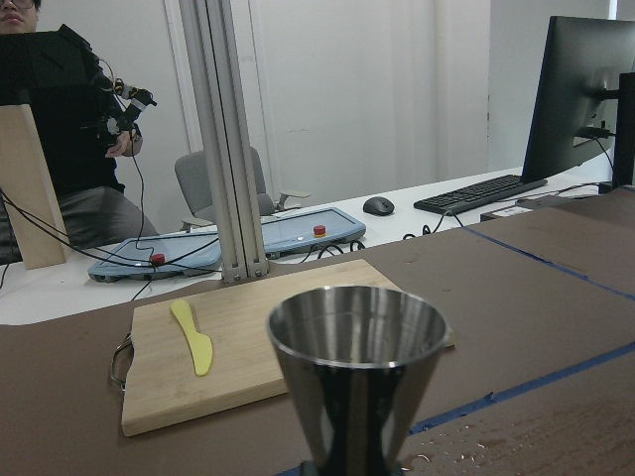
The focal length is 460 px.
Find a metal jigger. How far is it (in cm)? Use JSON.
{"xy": [358, 347], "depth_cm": 18.1}
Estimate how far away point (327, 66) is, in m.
2.60
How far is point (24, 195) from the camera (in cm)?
111.4
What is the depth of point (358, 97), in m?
2.71
